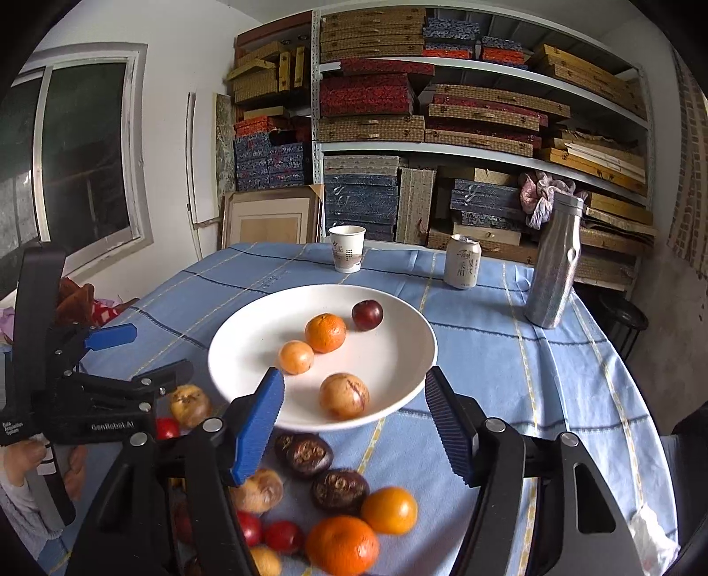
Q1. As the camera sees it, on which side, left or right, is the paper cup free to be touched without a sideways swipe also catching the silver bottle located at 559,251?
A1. Left

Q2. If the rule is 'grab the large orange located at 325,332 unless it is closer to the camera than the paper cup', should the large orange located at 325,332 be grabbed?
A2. No

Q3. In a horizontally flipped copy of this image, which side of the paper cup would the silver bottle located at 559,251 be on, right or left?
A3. Left

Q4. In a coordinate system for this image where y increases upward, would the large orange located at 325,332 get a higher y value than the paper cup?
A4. No

